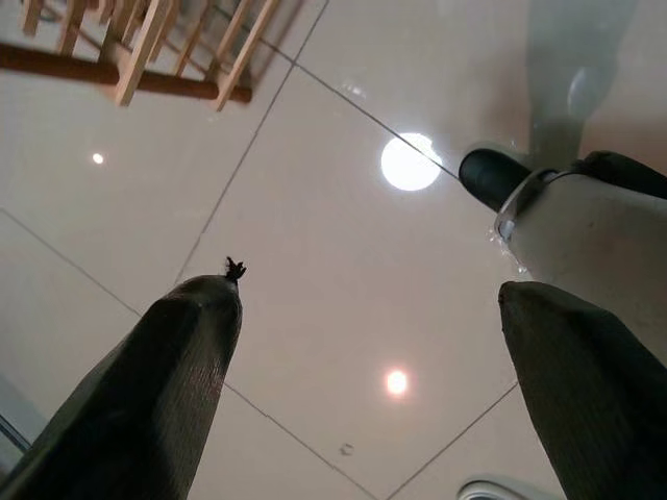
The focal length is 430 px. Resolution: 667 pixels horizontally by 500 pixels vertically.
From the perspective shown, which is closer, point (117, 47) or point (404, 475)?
point (117, 47)

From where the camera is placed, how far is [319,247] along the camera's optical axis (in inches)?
28.24

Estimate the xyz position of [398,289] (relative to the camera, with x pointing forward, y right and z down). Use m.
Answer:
(0.695, 0.102, 0.064)

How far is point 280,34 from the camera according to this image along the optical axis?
642 millimetres

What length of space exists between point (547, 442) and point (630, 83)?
2.055 feet

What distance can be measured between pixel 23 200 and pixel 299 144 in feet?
2.17

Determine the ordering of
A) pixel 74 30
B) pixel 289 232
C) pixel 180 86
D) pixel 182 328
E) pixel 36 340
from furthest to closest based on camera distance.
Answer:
pixel 36 340, pixel 289 232, pixel 180 86, pixel 74 30, pixel 182 328

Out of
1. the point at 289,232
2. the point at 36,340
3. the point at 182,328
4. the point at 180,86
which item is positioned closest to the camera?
the point at 182,328

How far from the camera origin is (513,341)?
97 millimetres

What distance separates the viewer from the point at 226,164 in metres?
0.73

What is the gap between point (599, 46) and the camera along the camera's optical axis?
1.781 ft

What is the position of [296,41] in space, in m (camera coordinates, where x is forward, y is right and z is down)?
(0.640, -0.060, -0.316)

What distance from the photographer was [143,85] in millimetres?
470

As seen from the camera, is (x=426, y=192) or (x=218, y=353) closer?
(x=218, y=353)

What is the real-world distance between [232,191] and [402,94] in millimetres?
326

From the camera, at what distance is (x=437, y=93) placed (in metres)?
0.61

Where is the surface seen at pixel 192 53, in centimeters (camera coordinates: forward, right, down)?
(65.6, -22.3, -30.5)

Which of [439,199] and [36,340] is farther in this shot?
[36,340]

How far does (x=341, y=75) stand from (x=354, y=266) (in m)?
0.30

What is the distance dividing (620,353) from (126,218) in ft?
2.98

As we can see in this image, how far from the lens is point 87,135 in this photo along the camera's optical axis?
82.8 centimetres

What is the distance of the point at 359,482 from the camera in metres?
0.82

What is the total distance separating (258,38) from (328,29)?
0.10 meters
